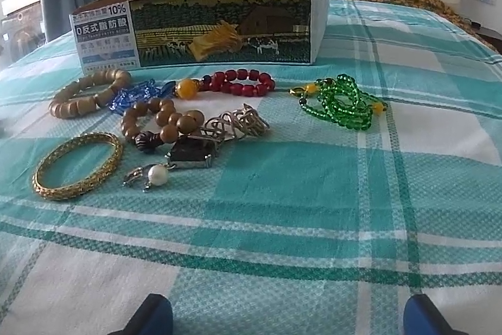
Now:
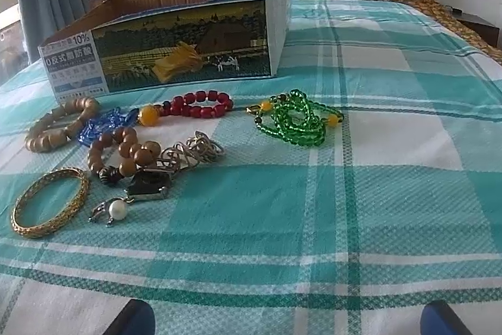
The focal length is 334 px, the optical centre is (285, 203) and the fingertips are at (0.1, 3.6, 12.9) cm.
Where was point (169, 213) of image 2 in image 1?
[215, 182]
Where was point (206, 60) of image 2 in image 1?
[246, 41]
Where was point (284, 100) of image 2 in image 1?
[330, 84]
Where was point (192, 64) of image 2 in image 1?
[231, 44]
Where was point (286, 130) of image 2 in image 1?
[335, 112]
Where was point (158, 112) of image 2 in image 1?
[197, 86]
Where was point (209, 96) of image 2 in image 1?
[250, 75]
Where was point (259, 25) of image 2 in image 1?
[303, 11]
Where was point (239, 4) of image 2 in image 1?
out of view
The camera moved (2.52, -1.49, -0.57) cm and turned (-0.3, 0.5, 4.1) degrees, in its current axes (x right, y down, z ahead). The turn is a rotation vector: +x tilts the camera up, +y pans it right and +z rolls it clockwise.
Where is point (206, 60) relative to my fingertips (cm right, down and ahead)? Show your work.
Match in image 1: (246, 41)
Lens distortion: too large to triangulate
Estimated depth ≈ 29.9 cm
Right of the camera ≈ -7.7 cm
Down from the camera ≈ -13.9 cm
Offset = (right, down, depth) - fingertips = (-7.7, -13.9, 29.9) - (0.1, 3.6, 12.9) = (-7.8, -17.5, 17.0) cm
Would the fingertips close on that exact spot? no
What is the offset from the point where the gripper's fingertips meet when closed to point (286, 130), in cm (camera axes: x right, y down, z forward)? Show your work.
Match in image 1: (335, 112)
Lens distortion: small
With the camera's turn undone = (335, 112) rotated by (0.3, -0.5, -4.1) degrees = (325, 107)
Parallax in x = 325 - 286 = 39 px
Pixels from centre = 325 - 285 = 40 px
Depth = (focal length * move right - pixels from centre * move ahead) / parallax = (334 * 2.52 - 40 * (-0.57)) / 39 = (841.68 - (-22.8)) / 39 = 864.48 / 39 = 22.2 cm
Right of the camera = (x - centre x) * depth / focal length = (286 - 285) * 22.2 / 334 = 0.1 cm
Down from the camera = (y - centre y) * depth / focal length = (130 - 203) * 22.2 / 334 = -4.9 cm
Offset = (right, down, depth) - fingertips = (0.1, -4.9, 22.2) - (0.1, 3.6, 12.9) = (0.0, -8.5, 9.3) cm
Would the fingertips close on that exact spot? no
